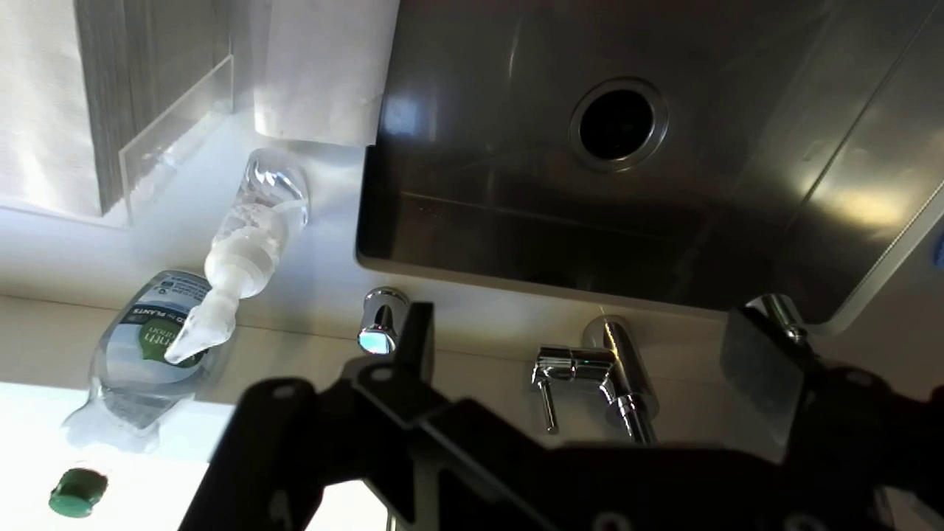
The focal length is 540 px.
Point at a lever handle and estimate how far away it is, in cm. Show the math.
Pixel: (542, 382)
Edges: (541, 378), (552, 433)
Apparent size = √((552 - 541)² + (433 - 378)²) = 56 px
Real size ≈ 5.2 cm
Depth = focal length × real size / apparent size = 540 × 5.2 / 56 = 50.1 cm
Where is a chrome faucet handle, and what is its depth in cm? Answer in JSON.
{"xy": [385, 301], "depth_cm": 54.1}
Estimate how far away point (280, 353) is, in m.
0.554
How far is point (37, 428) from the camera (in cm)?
50.3
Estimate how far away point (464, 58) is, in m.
0.591
